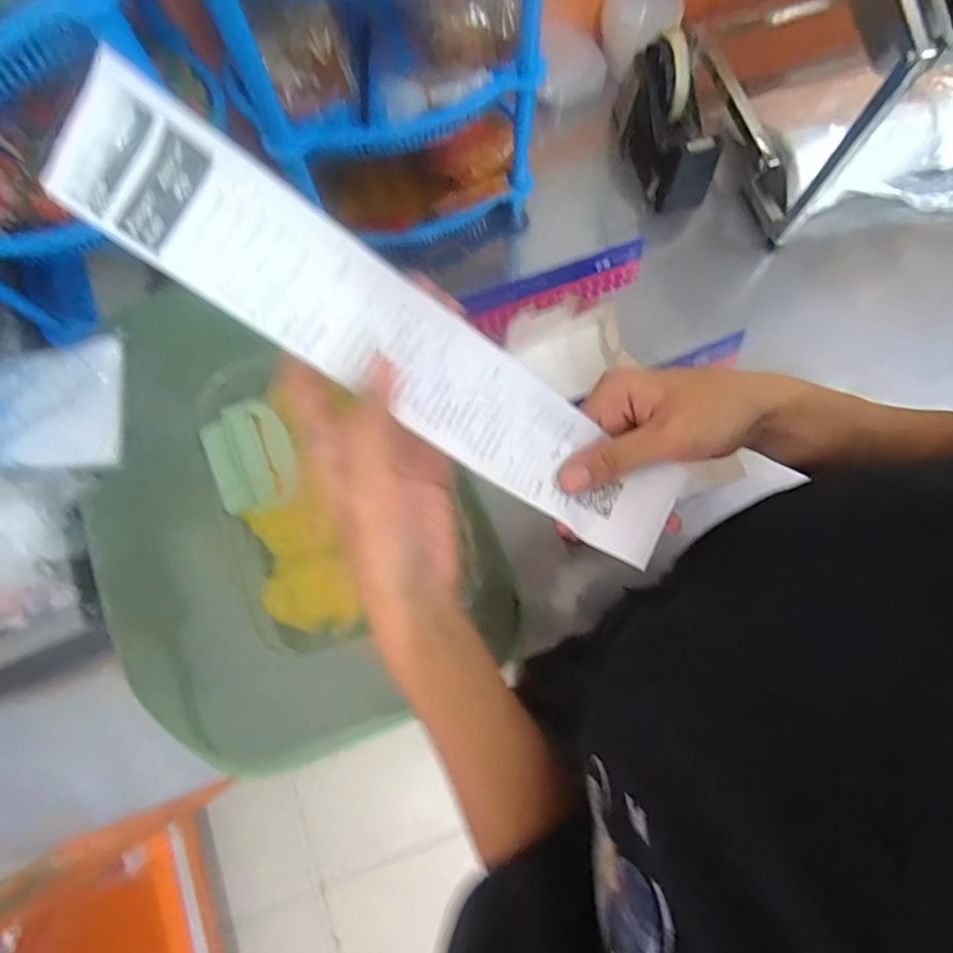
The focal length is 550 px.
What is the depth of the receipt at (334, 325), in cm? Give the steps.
Endpoints: (65, 119), (655, 552)
Physical size ≈ 32.8 cm
Size in the image = √((655 - 65)² + (552 - 119)²) = 732 px
Distance = focal length · physical size / size in the image = 550 · 32.8 / 732 = 24.6 cm
